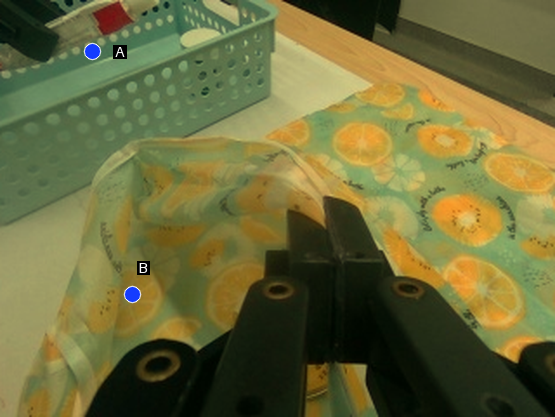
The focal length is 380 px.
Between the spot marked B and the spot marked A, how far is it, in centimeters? Best guess: 32.7 centimetres.
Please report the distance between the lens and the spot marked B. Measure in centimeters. I'd estimate 24.4 centimetres.
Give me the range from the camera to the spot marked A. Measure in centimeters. It's roughly 43.6 centimetres from the lens.
